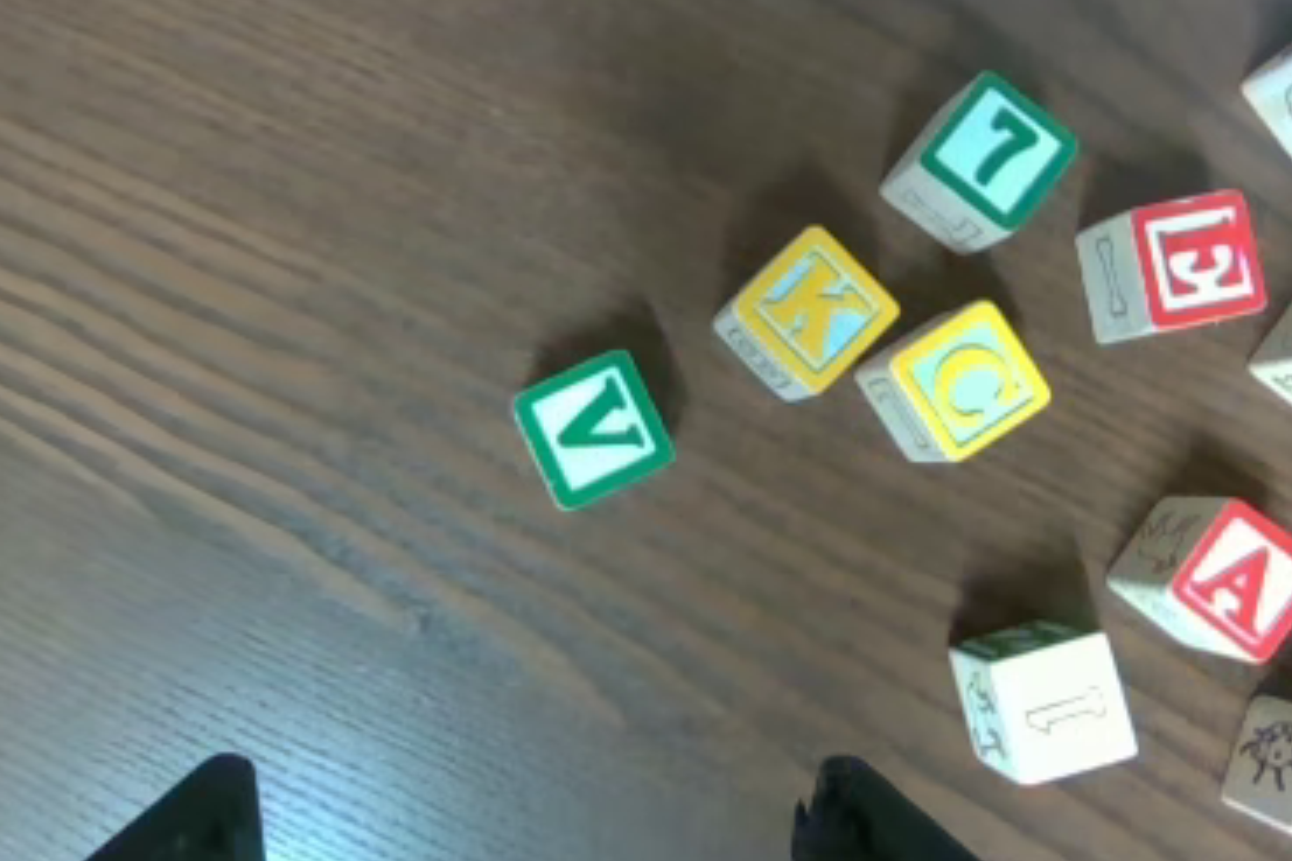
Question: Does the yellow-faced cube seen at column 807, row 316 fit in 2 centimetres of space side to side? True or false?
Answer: false

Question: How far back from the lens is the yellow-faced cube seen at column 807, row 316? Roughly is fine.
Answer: 27 centimetres

